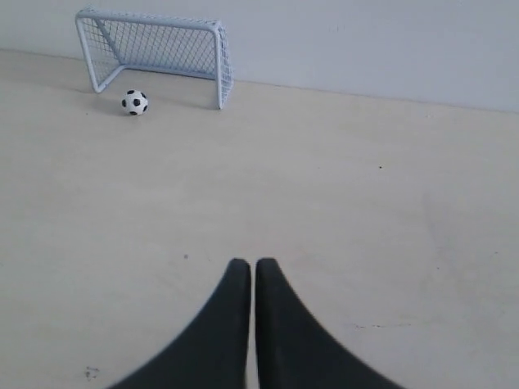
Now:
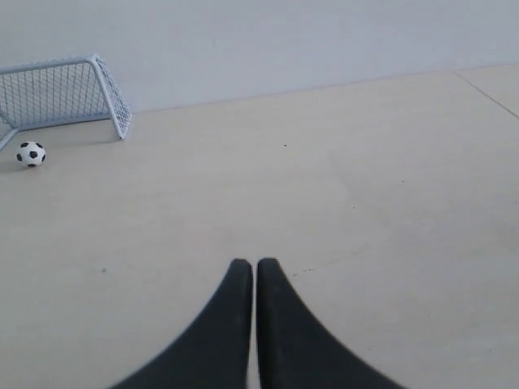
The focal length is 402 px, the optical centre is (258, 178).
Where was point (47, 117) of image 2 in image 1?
[154, 62]
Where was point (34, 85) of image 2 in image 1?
[153, 33]
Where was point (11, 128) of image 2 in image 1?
[119, 64]
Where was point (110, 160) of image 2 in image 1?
[206, 131]
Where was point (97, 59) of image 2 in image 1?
[220, 28]
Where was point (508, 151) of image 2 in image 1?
out of view
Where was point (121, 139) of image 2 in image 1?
[219, 109]
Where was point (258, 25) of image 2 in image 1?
[390, 27]
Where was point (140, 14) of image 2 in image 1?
out of view
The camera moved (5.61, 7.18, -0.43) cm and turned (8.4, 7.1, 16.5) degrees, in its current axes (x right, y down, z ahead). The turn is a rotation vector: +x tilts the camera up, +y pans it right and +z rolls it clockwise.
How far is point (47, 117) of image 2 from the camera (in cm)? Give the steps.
Match in image 1: (154, 62)
Lens distortion: small
Without the rotation = (154, 62) rotated by (-8.4, -7.1, -16.5) degrees = (82, 161)
Disparity in y = 161 − 117 = 44 px
Pixels from centre = 161 − 178 = -17 px
Depth = (focal length × move down − pixels from centre × move ahead) ÷ disparity = (402 × 7.18 − (-17) × (-0.43)) ÷ 44 = (2886.36 − 7.31) ÷ 44 = 2879.05 ÷ 44 = 65.4 cm
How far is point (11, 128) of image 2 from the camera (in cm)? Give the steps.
Match in image 1: (119, 64)
Lens distortion: small
Without the rotation = (119, 64) rotated by (-8.4, -7.1, -16.5) degrees = (45, 173)
Disparity in y = 173 − 128 = 45 px
Pixels from centre = 173 − 178 = -5 px
Depth = (focal length × move down − pixels from centre × move ahead) ÷ disparity = (402 × 7.18 − (-5) × (-0.43)) ÷ 45 = (2886.36 − 2.15) ÷ 45 = 2884.21 ÷ 45 = 64.1 cm
